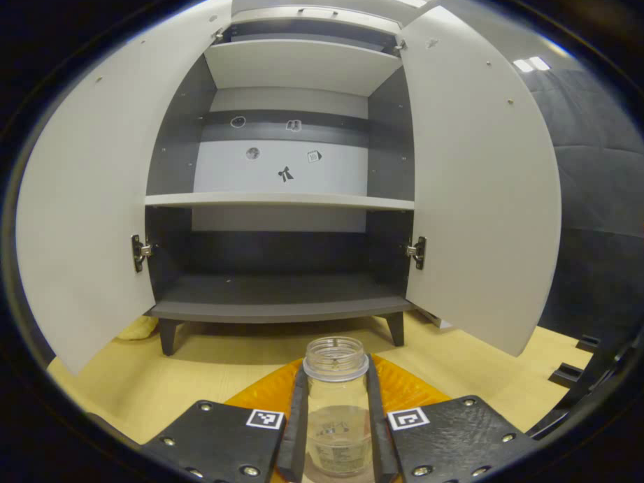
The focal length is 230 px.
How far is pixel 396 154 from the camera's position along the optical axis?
46.5 cm

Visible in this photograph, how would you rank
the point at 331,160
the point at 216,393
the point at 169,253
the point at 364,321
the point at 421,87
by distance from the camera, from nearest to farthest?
1. the point at 216,393
2. the point at 421,87
3. the point at 169,253
4. the point at 364,321
5. the point at 331,160

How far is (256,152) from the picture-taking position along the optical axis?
587 mm

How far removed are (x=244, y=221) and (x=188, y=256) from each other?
19.0 cm

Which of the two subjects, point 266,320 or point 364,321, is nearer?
point 266,320

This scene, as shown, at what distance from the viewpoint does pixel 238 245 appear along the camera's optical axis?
1.884 feet

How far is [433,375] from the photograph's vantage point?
33.0 centimetres

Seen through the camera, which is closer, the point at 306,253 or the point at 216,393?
the point at 216,393

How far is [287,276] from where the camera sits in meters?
0.559

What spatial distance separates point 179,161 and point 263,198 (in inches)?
12.17

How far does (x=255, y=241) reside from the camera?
583 millimetres

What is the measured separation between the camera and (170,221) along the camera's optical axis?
39.9 cm

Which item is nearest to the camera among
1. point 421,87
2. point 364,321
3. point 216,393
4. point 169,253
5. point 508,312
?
point 508,312

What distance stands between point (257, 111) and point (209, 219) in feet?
1.303

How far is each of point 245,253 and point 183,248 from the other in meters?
0.172

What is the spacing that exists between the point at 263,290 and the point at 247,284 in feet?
0.163

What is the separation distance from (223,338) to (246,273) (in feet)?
0.664

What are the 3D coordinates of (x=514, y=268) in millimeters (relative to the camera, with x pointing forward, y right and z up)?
(181, 216, -33)

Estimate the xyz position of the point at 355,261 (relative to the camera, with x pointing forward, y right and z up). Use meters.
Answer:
(0.657, 0.100, -0.069)

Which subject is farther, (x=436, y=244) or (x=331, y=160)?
(x=331, y=160)

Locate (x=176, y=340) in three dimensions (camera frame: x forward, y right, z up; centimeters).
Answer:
(38.1, -33.5, -24.9)

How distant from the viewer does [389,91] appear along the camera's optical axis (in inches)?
18.19

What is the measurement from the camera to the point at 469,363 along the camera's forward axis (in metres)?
0.347
